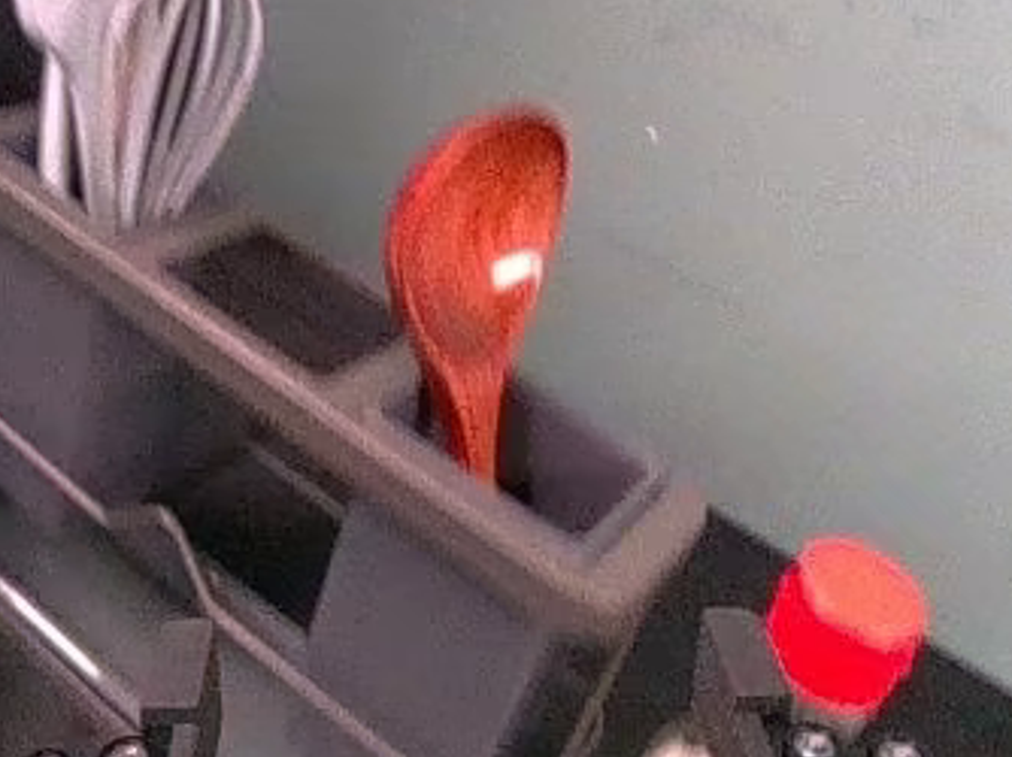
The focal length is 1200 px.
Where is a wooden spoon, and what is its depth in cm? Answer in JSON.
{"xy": [477, 213], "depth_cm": 30.5}
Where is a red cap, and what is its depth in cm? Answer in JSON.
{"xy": [846, 613], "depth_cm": 25.5}
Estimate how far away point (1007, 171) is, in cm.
72.0
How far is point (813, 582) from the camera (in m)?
0.262
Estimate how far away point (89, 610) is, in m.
0.404
